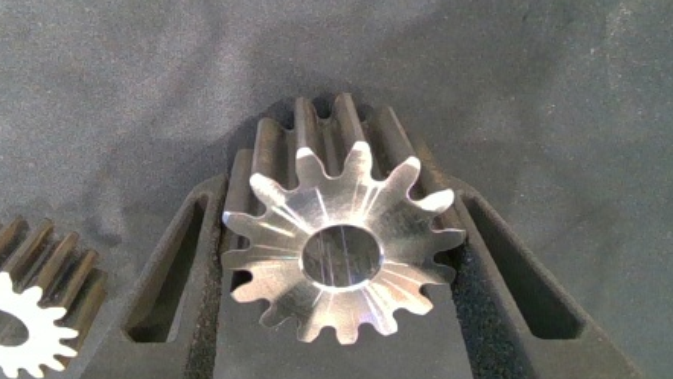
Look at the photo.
What distance is point x=192, y=259 from the camera at?
A. 9.5 centimeters B. 44.9 centimeters C. 20.6 centimeters
=> A
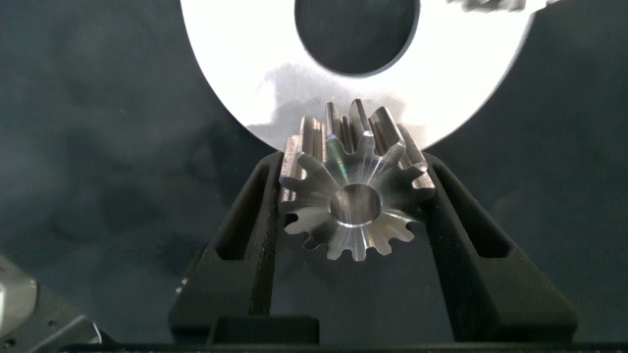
What distance is the silver gear at x=355, y=200 from the camera at?
A. 18.8 centimeters B. 10.5 centimeters C. 33.7 centimeters
=> B
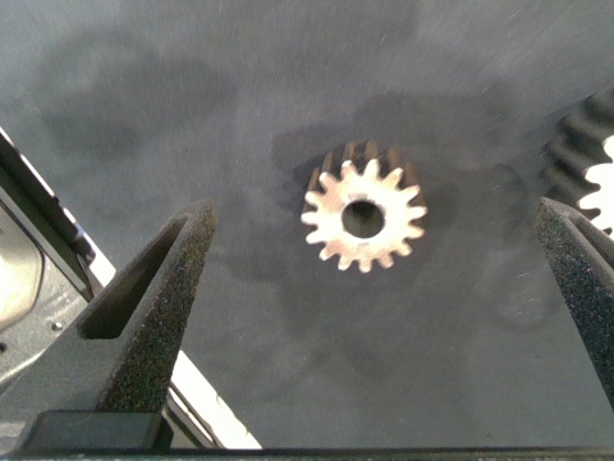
What distance is the smaller gear at x=363, y=217 from the camera at?
A. 14.2 centimeters B. 25.8 centimeters
=> A
